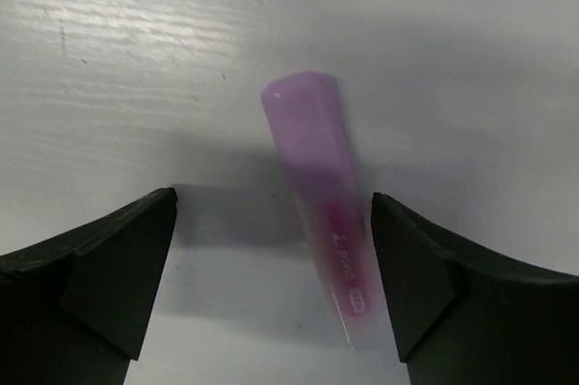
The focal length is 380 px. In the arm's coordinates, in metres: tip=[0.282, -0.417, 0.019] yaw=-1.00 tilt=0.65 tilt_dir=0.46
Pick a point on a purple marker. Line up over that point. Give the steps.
Purple marker: at (317, 185)
Going straight down, the gripper lands at: (270, 195)
Gap right in the image ≈ 0.017 m
Gap up in the image ≈ 0.009 m
Image right, in the arm's axes = (cos(yaw), sin(yaw)) = (cos(-1.00), sin(-1.00)) = (0.540, -0.841)
Image up, in the arm's axes = (-sin(yaw), cos(yaw)) = (0.841, 0.540)
Move = gap right · image right + gap up · image up = 0.017 · (0.540, -0.841) + 0.009 · (0.841, 0.540) = (0.017, -0.009) m
New position = tip + move = (0.282, -0.417) + (0.017, -0.009) = (0.299, -0.426) m
Distance to move = √(0.017² + (-0.009)²) = 0.019 m
Lined up to begin with (within 0.02 m)? 0.019 < 0.02, so yes
